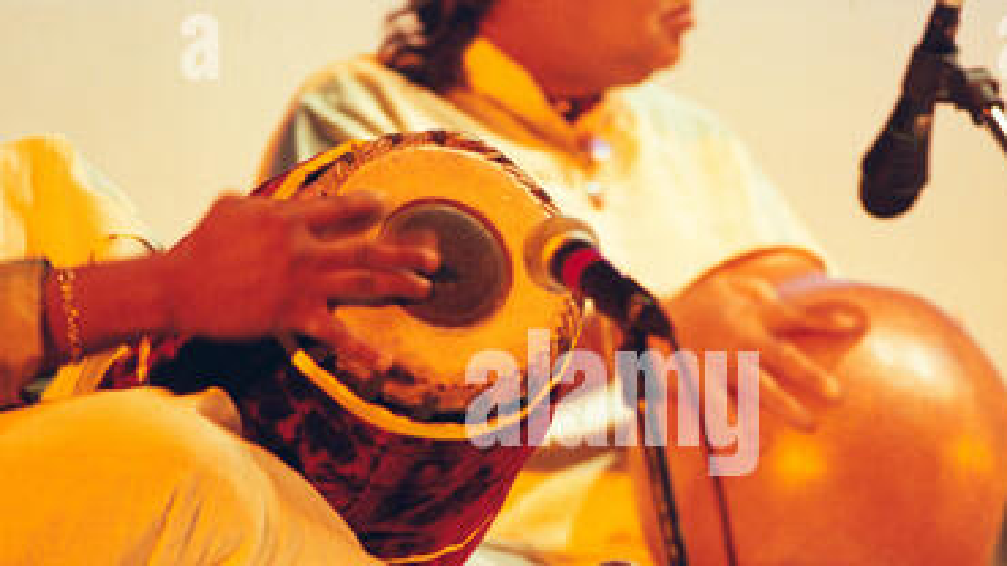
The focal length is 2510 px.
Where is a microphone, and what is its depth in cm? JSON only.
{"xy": [591, 276], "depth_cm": 141.9}
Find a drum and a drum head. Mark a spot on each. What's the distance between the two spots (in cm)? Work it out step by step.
Drum: at (431, 346), depth: about 164.1 cm
Drum head: at (464, 295), depth: about 164.3 cm
Gap in the image plane: about 4.0 cm
Depth gap = 164.3 - 164.1 = 0.2 cm
Total distance = sqrt(gap in the image plane^2 + depth gap^2) = sqrt(4.0^2 + 0.2^2) = 4.0 cm
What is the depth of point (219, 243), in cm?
160.0
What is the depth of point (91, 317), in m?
1.619
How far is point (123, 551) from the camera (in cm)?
153.5
